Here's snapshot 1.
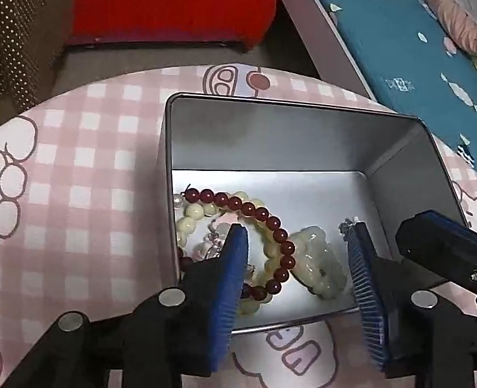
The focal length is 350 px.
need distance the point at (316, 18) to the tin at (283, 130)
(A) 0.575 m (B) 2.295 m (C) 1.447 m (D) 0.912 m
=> (D)
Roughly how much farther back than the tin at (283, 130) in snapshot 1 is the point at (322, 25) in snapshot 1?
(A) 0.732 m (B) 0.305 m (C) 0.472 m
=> (A)
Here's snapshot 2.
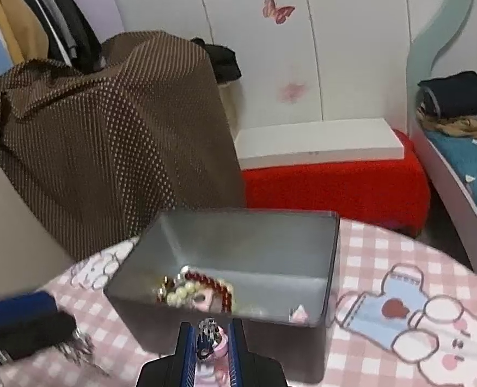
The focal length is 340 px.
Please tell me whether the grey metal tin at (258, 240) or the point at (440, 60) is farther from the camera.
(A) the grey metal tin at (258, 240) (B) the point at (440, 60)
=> (B)
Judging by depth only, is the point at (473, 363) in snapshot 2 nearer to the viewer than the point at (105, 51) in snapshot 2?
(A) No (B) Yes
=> (B)
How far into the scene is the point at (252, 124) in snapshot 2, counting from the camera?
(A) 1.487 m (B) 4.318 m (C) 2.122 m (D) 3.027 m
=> (A)
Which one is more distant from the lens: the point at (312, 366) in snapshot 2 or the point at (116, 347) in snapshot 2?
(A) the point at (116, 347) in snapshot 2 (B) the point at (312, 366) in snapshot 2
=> (A)
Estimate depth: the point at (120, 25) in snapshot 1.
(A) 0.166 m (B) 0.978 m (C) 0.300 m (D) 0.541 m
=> (B)
